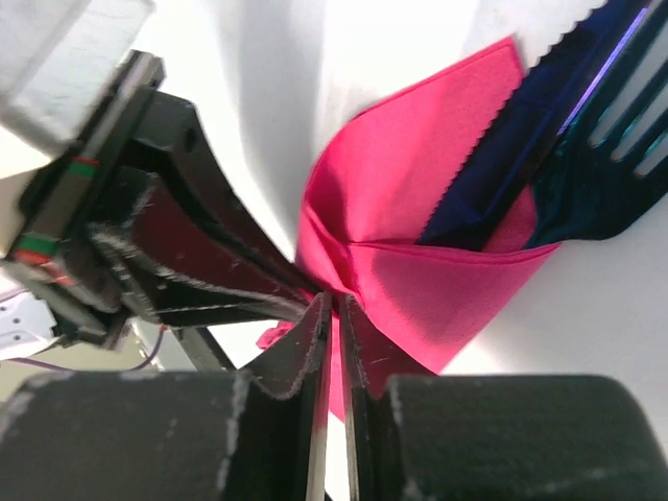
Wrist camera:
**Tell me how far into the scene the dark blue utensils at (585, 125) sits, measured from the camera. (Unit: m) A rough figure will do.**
Roughly 0.09 metres.

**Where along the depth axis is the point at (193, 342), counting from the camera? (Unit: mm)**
Roughly 520 millimetres.

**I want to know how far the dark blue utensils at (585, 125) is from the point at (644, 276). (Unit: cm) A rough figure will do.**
Roughly 4 centimetres.

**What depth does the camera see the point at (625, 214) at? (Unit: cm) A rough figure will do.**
Roughly 9 centimetres.

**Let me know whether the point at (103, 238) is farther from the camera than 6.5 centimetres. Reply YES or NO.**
YES.

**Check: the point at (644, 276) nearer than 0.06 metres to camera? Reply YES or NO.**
NO.

